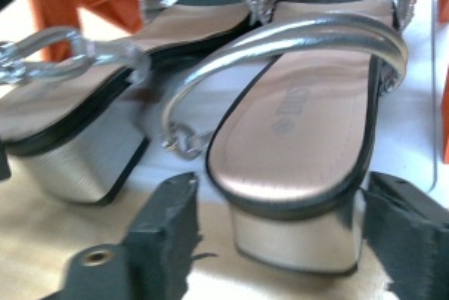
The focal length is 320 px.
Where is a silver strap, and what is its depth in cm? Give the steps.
Position in the image: (0, 68)
Edge pixels: (42, 30), (45, 81)
Size in pixels = sqrt((45 - 42)^2 + (81 - 30)^2) = 51 px
Actual size: about 2.0 cm
Depth = focal length * actual size / size in pixels = 320 * 2.0 / 51 = 12.5 cm
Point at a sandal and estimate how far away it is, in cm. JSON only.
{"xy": [303, 191], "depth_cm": 9.1}
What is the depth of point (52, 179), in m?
0.16
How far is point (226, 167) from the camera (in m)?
0.10
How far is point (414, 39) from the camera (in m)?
0.20
